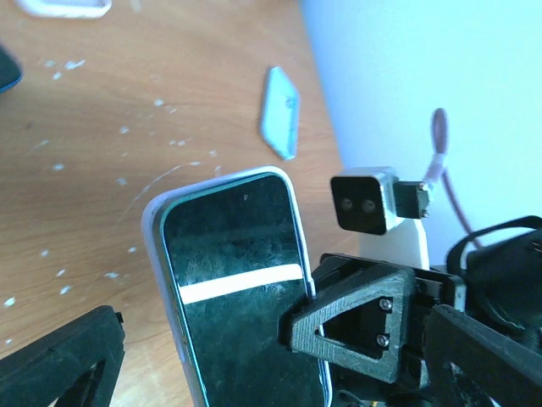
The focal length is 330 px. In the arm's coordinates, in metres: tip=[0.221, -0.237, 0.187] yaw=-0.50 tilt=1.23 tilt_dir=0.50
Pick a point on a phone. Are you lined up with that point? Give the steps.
Phone: pixel (224, 239)
Spot straight below the gripper: (10, 348)
Gap right in the picture ≈ 0.018 m
Gap up in the picture ≈ 0.040 m
Picture right, in the arm's axes = (cos(yaw), sin(yaw)) = (cos(-0.50), sin(-0.50)) = (0.878, -0.479)
Picture up, in the arm's axes = (-sin(yaw), cos(yaw)) = (0.479, 0.878)
Move = gap right × picture right + gap up × picture up = 0.018 × (0.878, -0.479) + 0.040 × (0.479, 0.878) = (0.035, 0.026) m
New position = tip + move = (0.221, -0.237) + (0.035, 0.026) = (0.256, -0.211) m
Distance to move = √(0.035² + 0.026²) = 0.044 m
Lined up (within 0.02 m)? 0.044 ≥ 0.02, so no
